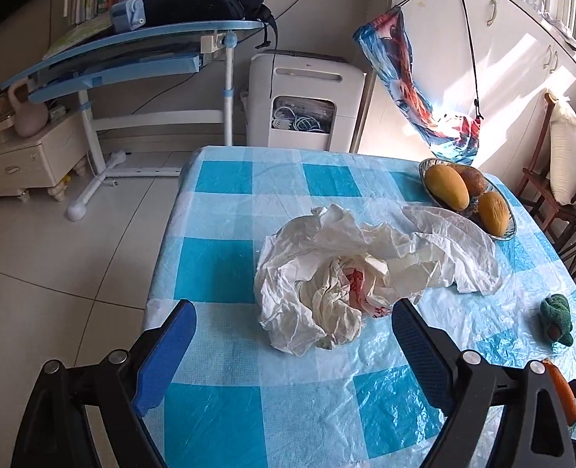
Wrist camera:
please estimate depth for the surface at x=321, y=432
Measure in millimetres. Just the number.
114
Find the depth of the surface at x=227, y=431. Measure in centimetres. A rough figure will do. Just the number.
11
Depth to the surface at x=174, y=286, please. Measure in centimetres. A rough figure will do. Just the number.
17
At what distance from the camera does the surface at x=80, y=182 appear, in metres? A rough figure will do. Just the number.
0.88
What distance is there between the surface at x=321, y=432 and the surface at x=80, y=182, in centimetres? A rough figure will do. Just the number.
124
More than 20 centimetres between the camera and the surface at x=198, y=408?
no
